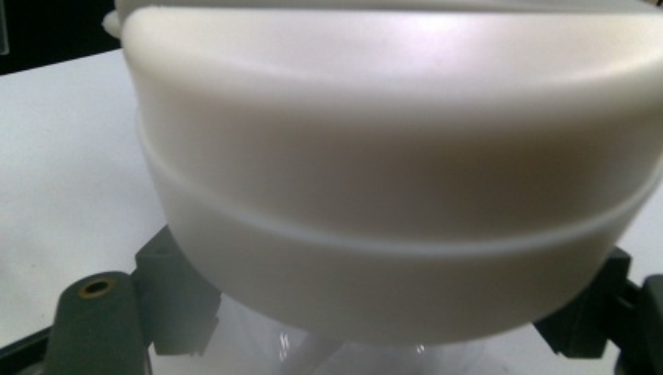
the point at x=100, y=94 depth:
0.289 meters.
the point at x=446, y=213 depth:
0.051 meters.
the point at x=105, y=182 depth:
0.198 meters.
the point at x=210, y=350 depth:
0.124 meters.
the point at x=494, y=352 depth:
0.126 meters.
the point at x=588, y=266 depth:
0.062 meters.
